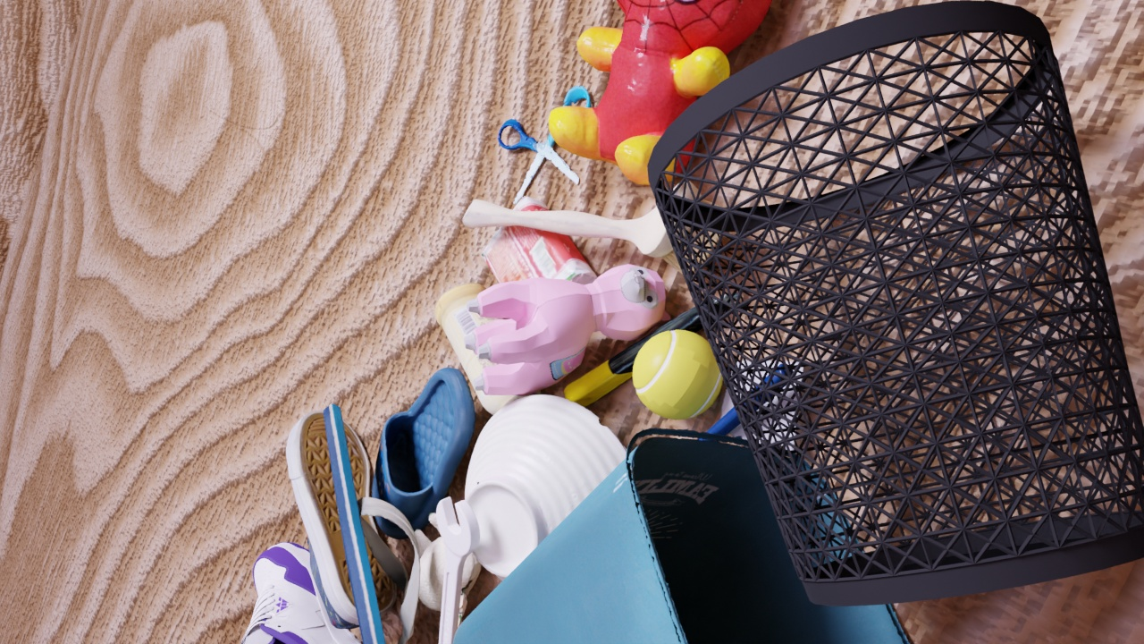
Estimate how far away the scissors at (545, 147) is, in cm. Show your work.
Opposite edges: (497, 140), (592, 108)
Real size parallel to the image plane: about 9.6 cm
Size in the image = sqrt((592 - 497)^2 + (140 - 108)^2) = 100 px
Focal length: about 820 px
Depth = focal length * real size / size in the image = 820 * 9.6 / 100 = 78.7 cm
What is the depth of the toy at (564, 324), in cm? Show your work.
Opposite edges: (466, 343), (664, 312)
Real size parallel to the image plane: about 15.9 cm
Size in the image = sqrt((664 - 466)^2 + (343 - 312)^2) = 200 px
Depth = focal length * real size / size in the image = 820 * 15.9 / 200 = 65.2 cm
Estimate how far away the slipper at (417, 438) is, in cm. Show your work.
Opposite edges: (456, 368), (394, 506)
Real size parallel to the image plane: about 14.3 cm
Size in the image = sqrt((456 - 394)^2 + (506 - 368)^2) = 151 px
Depth = focal length * real size / size in the image = 820 * 14.3 / 151 = 77.7 cm
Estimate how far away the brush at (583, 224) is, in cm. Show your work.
Opposite edges: (466, 208), (673, 249)
Real size parallel to the image plane: about 17.0 cm
Size in the image = sqrt((673 - 466)^2 + (249 - 208)^2) = 211 px
Depth = focal length * real size / size in the image = 820 * 17.0 / 211 = 66.1 cm
